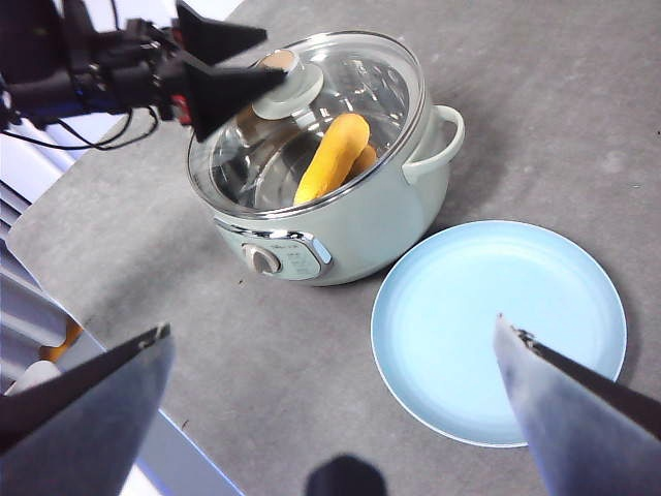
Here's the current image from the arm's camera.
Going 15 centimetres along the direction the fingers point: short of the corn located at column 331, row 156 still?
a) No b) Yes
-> b
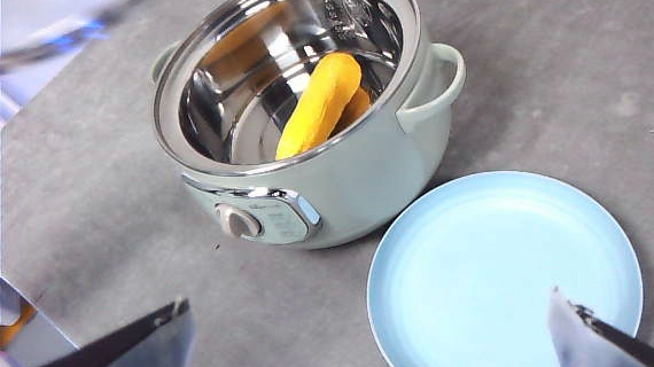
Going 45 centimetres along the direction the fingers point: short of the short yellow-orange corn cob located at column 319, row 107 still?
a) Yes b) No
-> b
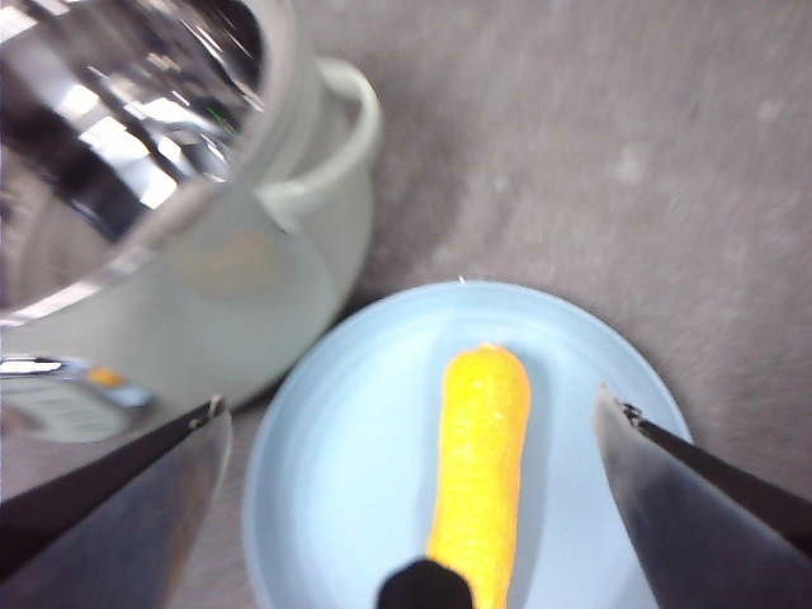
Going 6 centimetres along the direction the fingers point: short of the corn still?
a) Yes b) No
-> a
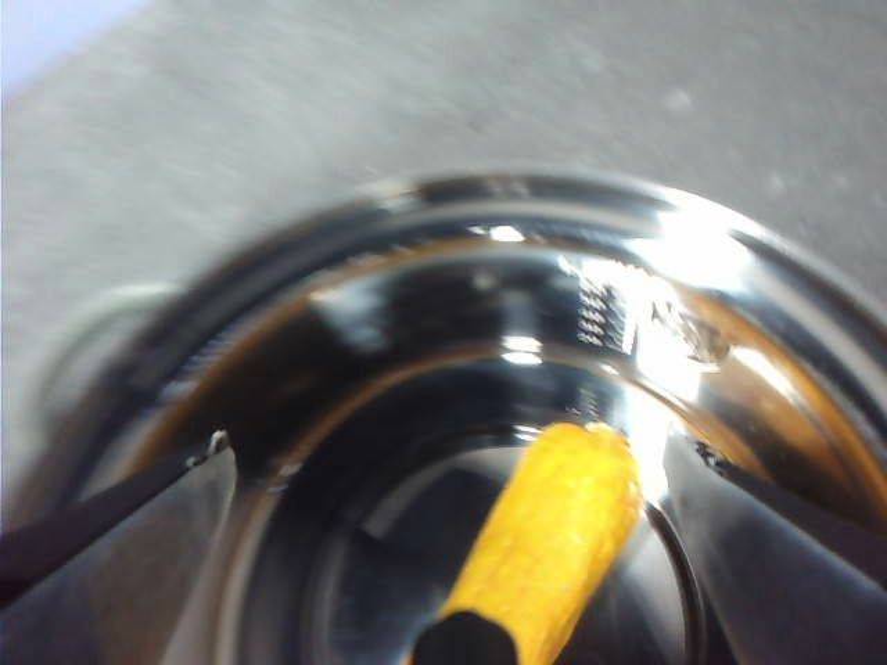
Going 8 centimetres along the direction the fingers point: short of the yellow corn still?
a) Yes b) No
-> b
